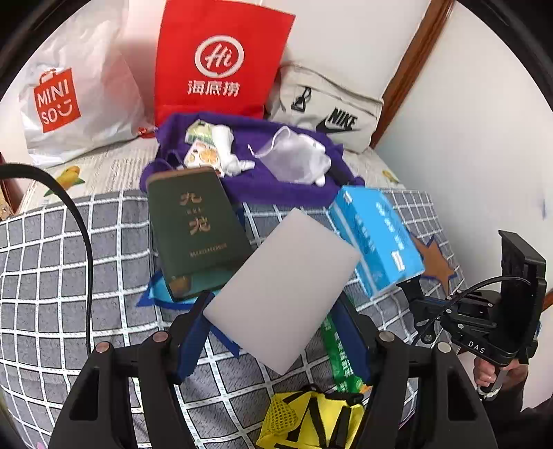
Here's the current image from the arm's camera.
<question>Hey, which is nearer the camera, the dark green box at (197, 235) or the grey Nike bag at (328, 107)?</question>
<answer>The dark green box</answer>
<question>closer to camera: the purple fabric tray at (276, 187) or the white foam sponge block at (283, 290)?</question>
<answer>The white foam sponge block</answer>
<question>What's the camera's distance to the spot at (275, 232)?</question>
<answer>Roughly 0.118 metres</answer>
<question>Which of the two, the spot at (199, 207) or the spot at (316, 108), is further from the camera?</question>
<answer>The spot at (316, 108)</answer>
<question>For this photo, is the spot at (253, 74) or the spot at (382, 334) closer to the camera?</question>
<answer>The spot at (382, 334)</answer>
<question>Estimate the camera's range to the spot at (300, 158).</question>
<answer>Roughly 0.330 metres</answer>
